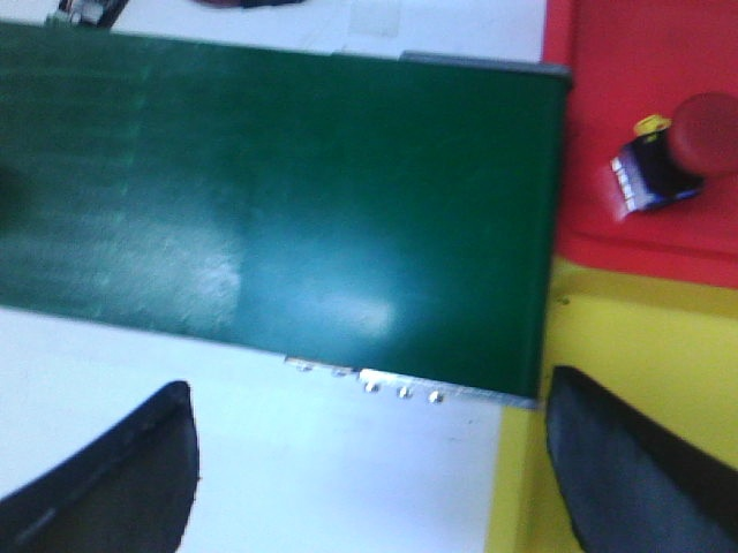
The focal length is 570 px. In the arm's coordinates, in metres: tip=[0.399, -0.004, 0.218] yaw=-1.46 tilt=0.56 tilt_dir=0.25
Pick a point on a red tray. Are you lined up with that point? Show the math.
Red tray: at (639, 54)
Spot straight below the gripper: (406, 396)
Error right in the image ≈ 0.136 m
Error up in the image ≈ 0.185 m
Image right, in the arm's axes = (cos(yaw), sin(yaw)) = (cos(-1.46), sin(-1.46)) = (0.111, -0.994)
Image up, in the arm's axes = (-sin(yaw), cos(yaw)) = (0.994, 0.111)
Move = error right × image right + error up × image up = 0.136 × (0.111, -0.994) + 0.185 × (0.994, 0.111) = (0.199, -0.115) m
New position = tip + move = (0.399, -0.004) + (0.199, -0.115) = (0.598, -0.119) m
Length of the move = √(0.199² + (-0.115)²) = 0.230 m
Lined up (within 0.02 m)? 0.230 ≥ 0.02, so no
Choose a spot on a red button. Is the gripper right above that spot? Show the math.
Red button: at (703, 131)
Spot straight below the gripper: (406, 396)
Error right in the image ≈ 0.129 m
Error up in the image ≈ 0.106 m
Image right, in the arm's axes = (cos(yaw), sin(yaw)) = (cos(-1.46), sin(-1.46)) = (0.111, -0.994)
Image up, in the arm's axes = (-sin(yaw), cos(yaw)) = (0.994, 0.111)
Move = error right × image right + error up × image up = 0.129 × (0.111, -0.994) + 0.106 × (0.994, 0.111) = (0.120, -0.116) m
New position = tip + move = (0.399, -0.004) + (0.120, -0.116) = (0.519, -0.120) m
Length of the move = √(0.120² + (-0.116)²) = 0.167 m
Lined up (within 0.02 m)? 0.167 ≥ 0.02, so no
